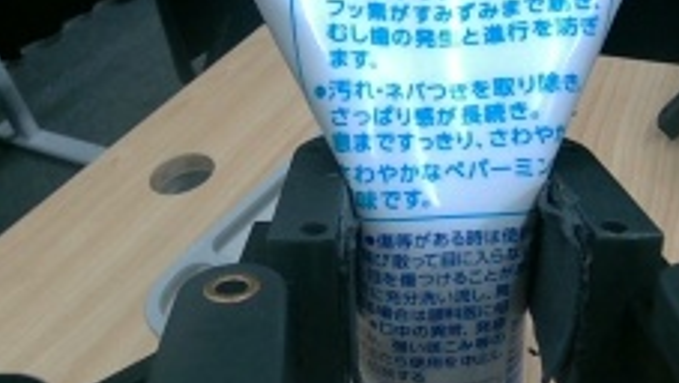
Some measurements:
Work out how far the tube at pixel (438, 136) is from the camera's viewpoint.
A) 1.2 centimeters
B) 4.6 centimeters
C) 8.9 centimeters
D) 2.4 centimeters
C)
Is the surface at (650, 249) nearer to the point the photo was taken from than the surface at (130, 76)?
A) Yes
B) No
A)
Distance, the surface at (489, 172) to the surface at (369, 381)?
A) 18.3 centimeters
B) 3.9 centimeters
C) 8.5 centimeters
B)
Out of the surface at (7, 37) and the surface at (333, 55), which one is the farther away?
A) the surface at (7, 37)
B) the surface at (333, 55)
A)
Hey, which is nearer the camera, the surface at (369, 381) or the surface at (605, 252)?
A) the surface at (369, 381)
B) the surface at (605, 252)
B)
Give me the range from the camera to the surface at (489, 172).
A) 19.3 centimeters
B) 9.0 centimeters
B)
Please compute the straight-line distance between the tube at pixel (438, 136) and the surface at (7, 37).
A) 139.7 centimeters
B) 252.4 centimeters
B)
